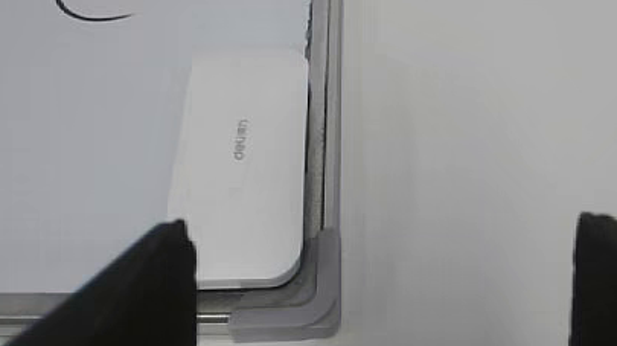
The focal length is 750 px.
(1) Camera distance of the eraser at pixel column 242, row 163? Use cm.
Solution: ~35.1 cm.
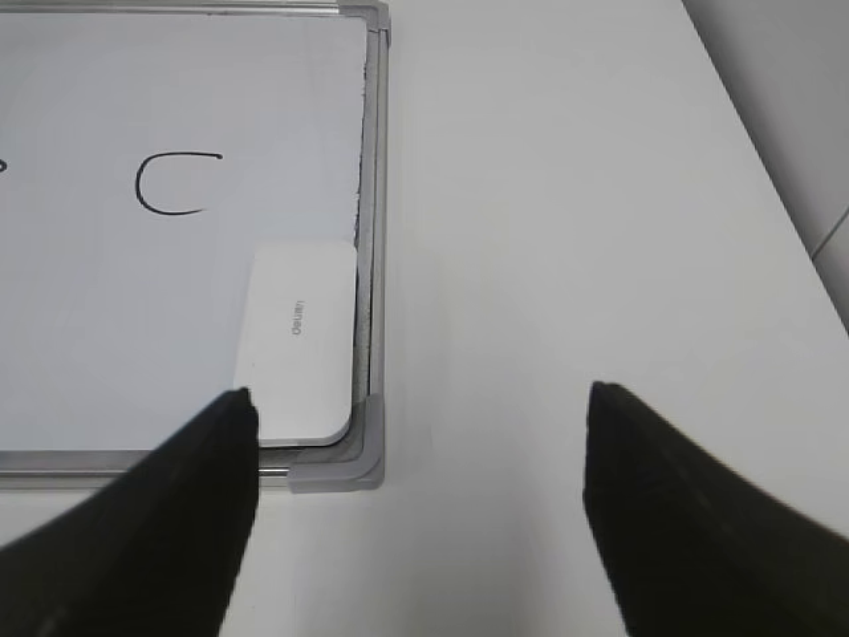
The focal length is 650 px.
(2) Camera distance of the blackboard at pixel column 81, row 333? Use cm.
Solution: ~38.1 cm.
